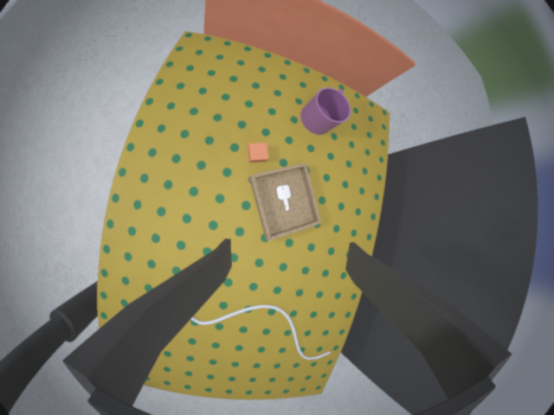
<question>Checking: how far is pixel column 303, row 106 from the block near column 257, row 152? Give it in cm.</question>
<answer>17.2 centimeters.</answer>
<question>Estimate how far from the lens the tray near column 276, row 207 is. Give it in cm.</question>
<answer>42.6 centimeters.</answer>
<question>How far away does the mug near column 329, row 106 sit from the point where this was shot? Give it in cm.</question>
<answer>44.9 centimeters.</answer>
